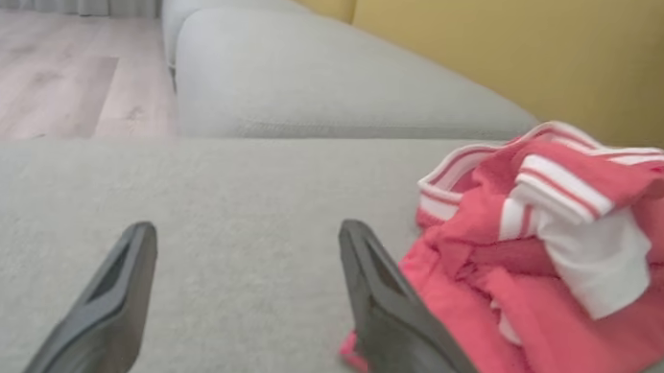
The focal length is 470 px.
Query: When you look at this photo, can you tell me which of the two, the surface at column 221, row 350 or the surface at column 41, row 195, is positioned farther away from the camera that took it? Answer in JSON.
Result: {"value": "surface at column 41, row 195"}
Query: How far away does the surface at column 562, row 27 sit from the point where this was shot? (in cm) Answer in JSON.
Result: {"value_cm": 88.1}
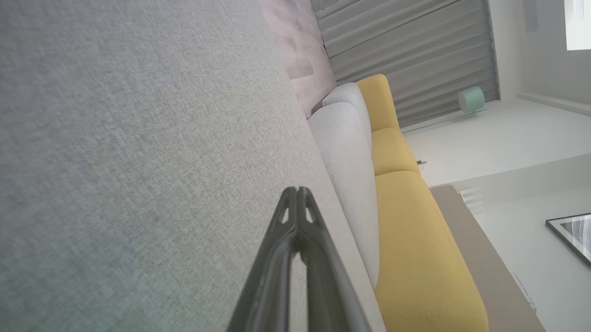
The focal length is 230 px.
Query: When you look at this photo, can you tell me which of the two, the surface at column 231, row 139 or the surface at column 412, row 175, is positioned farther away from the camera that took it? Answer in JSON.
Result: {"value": "surface at column 412, row 175"}
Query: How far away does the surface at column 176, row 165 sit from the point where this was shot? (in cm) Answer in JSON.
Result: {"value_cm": 13.4}
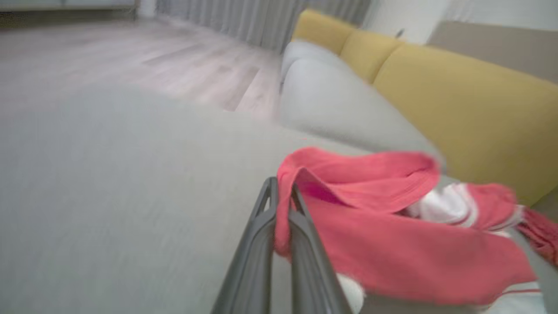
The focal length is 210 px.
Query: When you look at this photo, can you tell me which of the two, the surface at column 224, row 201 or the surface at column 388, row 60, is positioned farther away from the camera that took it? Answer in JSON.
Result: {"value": "surface at column 388, row 60"}
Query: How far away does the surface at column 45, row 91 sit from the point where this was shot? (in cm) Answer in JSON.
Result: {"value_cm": 87.9}
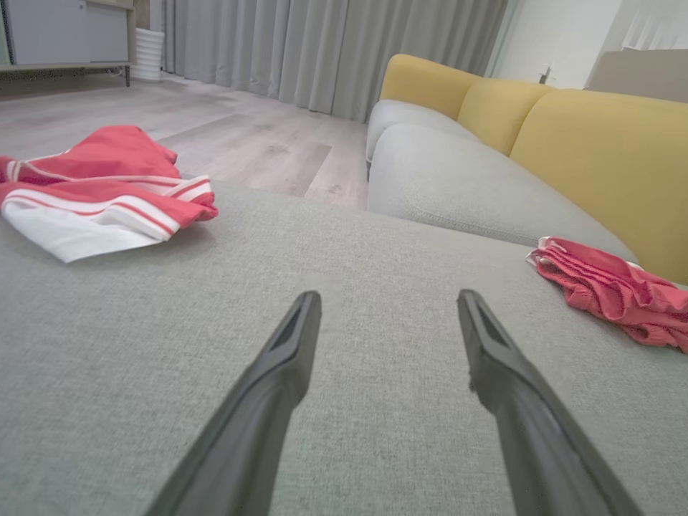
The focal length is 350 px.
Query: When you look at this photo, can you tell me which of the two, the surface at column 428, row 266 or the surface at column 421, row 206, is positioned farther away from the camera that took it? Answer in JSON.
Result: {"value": "surface at column 421, row 206"}
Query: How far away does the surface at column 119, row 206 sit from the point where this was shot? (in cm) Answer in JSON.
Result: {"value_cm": 27.8}
